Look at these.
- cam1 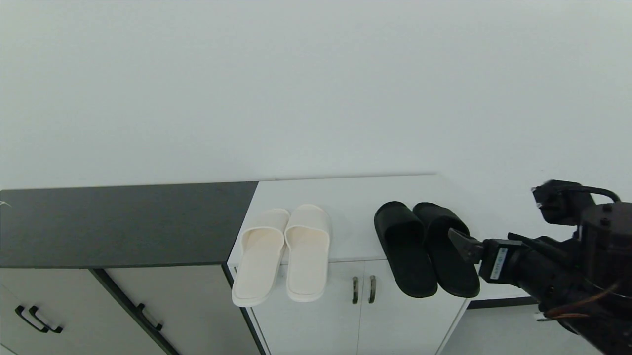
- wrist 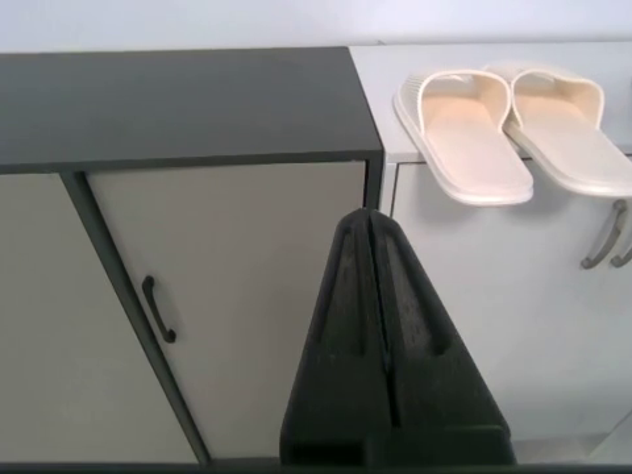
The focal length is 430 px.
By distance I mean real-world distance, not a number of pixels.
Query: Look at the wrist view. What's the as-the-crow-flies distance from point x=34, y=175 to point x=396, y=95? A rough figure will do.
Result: I'd say 10 centimeters.
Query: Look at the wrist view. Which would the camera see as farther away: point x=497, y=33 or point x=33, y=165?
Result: Point x=497, y=33.
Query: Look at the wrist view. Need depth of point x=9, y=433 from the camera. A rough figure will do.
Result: That's 20 centimeters.
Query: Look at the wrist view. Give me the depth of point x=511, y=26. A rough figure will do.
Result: Roughly 16 centimeters.
